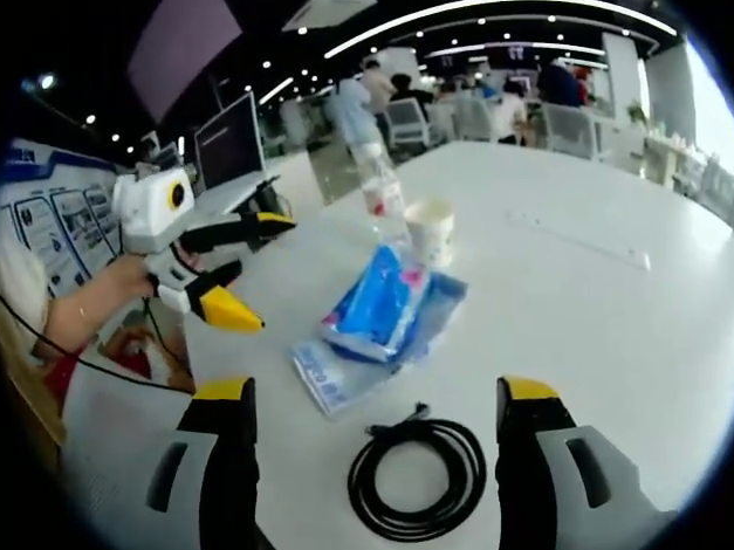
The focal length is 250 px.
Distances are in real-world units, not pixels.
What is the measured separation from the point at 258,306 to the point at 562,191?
0.686 metres

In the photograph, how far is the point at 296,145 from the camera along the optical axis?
187.48 inches

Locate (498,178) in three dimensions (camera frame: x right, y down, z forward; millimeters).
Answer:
(334, -247, 538)

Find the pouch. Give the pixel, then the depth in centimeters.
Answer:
(345,371), 25.5 centimeters

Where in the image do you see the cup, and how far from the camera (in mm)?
[430, 228], 307 mm

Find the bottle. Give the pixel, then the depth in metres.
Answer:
[378, 190], 0.357 metres

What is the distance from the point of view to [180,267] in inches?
6.49

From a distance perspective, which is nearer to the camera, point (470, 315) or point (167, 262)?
point (167, 262)

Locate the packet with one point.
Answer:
[386, 295]

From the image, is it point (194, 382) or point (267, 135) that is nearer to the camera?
point (194, 382)

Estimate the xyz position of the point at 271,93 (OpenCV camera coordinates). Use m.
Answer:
(-2.062, -3.832, 3.924)

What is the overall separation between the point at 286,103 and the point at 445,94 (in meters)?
3.446

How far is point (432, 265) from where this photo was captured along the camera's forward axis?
13.79 inches

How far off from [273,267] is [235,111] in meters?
0.449

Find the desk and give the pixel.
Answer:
(603, 301)

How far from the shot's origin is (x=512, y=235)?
35.7 cm

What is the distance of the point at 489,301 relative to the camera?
0.277 m

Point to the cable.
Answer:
[418,476]

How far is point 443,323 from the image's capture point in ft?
0.839

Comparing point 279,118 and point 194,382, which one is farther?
point 279,118

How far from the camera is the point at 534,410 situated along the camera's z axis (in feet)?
0.228

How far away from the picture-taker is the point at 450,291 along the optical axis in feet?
0.937

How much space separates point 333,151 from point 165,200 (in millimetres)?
5318
